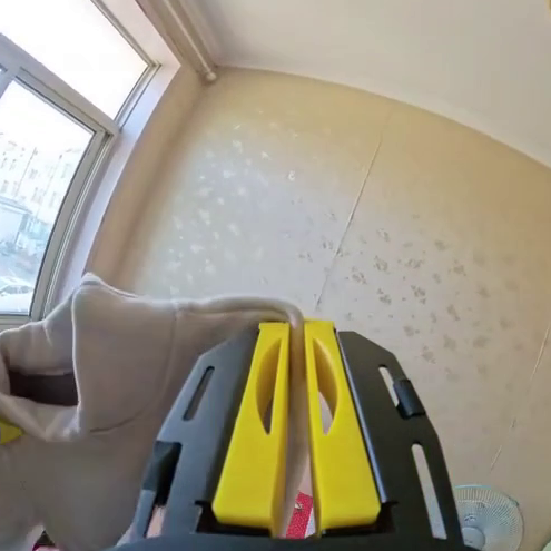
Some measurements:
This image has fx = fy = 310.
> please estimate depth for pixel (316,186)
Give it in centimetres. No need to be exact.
~155 centimetres.
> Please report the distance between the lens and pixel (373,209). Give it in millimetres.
~1469 millimetres.
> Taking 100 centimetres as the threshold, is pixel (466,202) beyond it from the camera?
Yes.
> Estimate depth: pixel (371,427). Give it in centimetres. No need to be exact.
~7 centimetres.
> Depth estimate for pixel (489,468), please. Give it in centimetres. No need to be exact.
~110 centimetres.
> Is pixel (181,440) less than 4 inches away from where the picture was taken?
Yes.
